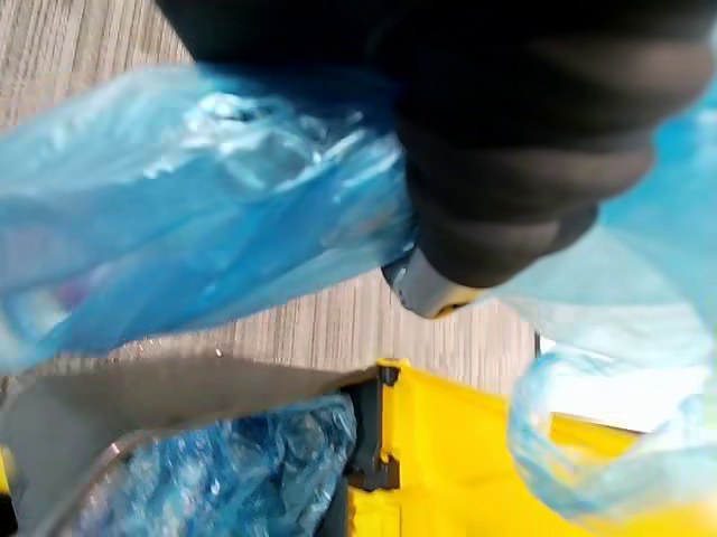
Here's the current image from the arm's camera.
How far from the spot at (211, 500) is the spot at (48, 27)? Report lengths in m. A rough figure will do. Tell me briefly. The distance separating the spot at (48, 27) and the spot at (211, 500) is roughly 0.64 metres.
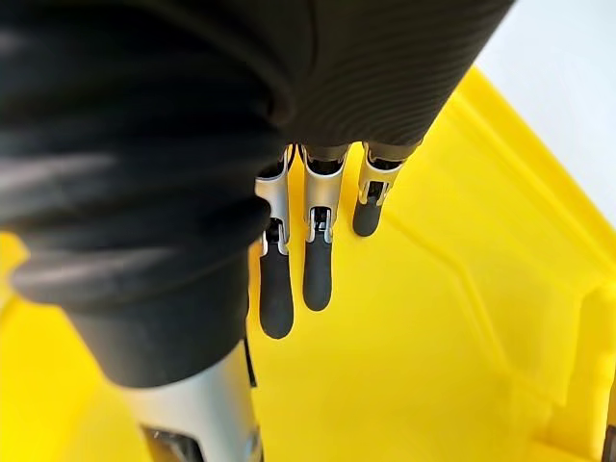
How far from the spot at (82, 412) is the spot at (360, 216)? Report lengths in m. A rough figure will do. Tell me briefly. The distance separating the spot at (360, 216) and the spot at (82, 412) is roughly 0.15 metres.
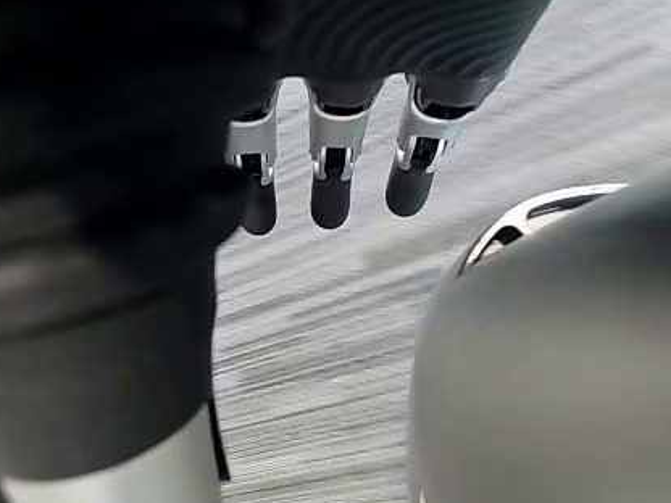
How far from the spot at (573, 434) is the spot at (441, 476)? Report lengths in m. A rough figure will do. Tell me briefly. The distance separating the spot at (441, 476) and the spot at (573, 434) is roughly 0.03 metres.
